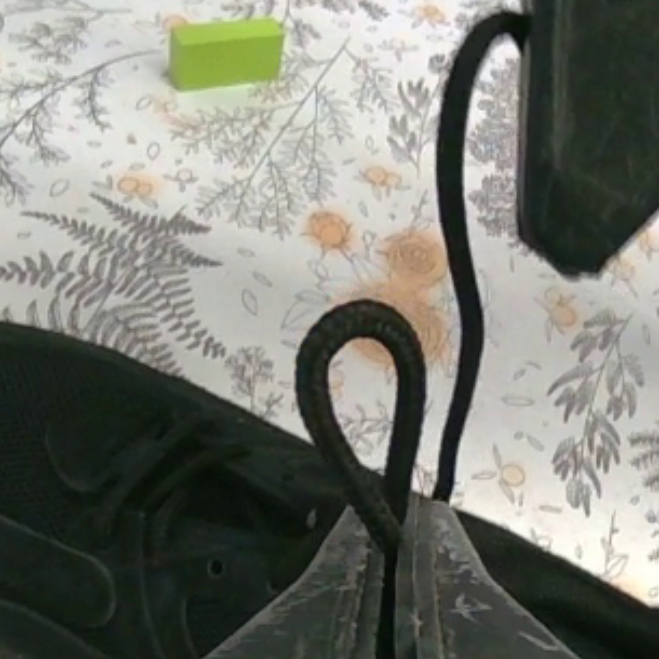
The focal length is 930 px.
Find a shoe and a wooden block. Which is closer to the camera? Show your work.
Shoe: pixel (98, 513), depth ~ 21.7 cm
Wooden block: pixel (232, 50), depth ~ 42.1 cm
Comparison: 21.7 < 42.1
Closer: shoe
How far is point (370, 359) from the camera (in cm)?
36.1
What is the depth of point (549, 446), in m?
0.358
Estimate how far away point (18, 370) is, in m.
0.244
